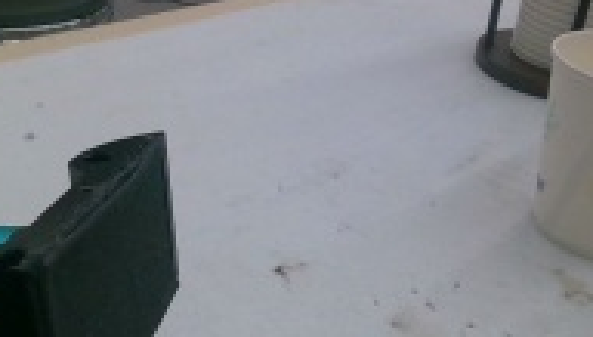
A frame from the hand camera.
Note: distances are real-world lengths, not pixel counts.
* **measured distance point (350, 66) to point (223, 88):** 89 mm
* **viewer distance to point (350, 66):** 440 mm
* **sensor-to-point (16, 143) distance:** 333 mm
